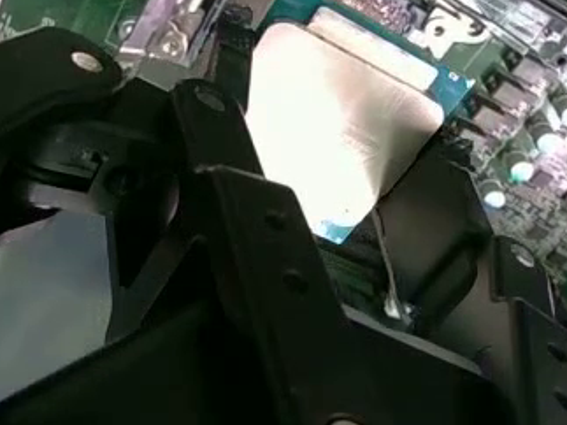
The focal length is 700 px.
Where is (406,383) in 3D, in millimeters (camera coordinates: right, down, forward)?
(15, 20, 85)

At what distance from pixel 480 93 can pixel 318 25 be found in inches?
4.48

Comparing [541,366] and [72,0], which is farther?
[72,0]

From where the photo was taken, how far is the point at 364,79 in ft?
0.459

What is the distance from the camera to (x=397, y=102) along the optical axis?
0.470 ft

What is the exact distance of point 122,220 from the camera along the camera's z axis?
0.109m

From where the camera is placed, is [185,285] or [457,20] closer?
[185,285]

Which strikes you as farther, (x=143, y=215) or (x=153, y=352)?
(x=143, y=215)

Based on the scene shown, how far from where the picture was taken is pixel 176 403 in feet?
0.223

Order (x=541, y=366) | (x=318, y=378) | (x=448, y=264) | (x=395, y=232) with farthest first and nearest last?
(x=395, y=232) → (x=448, y=264) → (x=541, y=366) → (x=318, y=378)

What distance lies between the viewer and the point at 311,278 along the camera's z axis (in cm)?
8.0

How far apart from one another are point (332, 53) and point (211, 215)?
6.3 centimetres

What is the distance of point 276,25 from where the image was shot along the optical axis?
0.133 meters

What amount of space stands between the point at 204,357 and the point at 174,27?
0.515ft

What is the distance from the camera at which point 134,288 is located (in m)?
0.101

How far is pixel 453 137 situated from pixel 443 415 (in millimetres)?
81

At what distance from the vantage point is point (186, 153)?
94 mm

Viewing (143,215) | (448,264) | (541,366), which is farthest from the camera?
(448,264)

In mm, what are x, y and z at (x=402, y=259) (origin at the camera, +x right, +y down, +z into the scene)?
(24, 9, 143)

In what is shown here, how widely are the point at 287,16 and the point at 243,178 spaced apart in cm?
5.8

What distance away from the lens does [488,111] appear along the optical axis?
23.0 centimetres

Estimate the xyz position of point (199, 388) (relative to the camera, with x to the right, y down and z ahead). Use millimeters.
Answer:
(-8, 17, 70)
